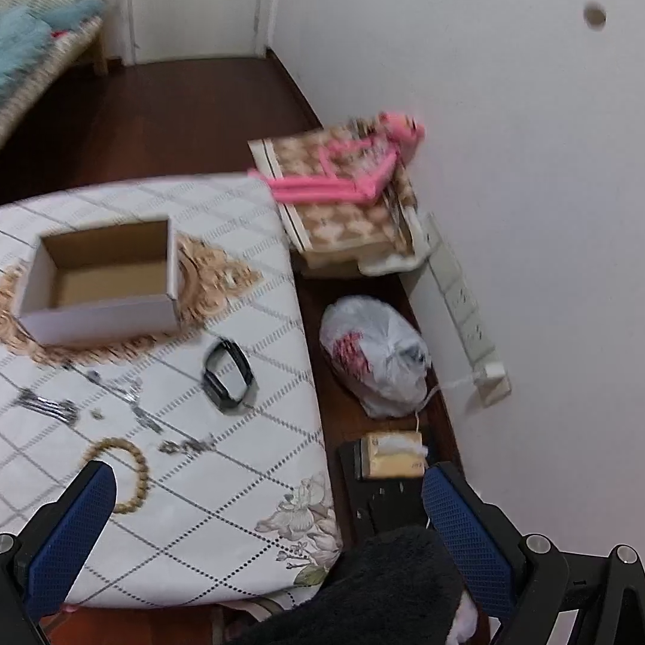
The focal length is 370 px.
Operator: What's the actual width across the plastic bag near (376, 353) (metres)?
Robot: 0.199m
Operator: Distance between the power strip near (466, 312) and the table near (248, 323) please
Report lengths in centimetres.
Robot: About 50.7cm, straight-line.
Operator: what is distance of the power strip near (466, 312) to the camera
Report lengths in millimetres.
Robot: The depth is 680mm.
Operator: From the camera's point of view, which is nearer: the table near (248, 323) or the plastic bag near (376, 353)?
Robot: The table is nearer.
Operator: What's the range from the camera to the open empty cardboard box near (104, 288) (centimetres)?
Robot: Depth: 41.7cm.
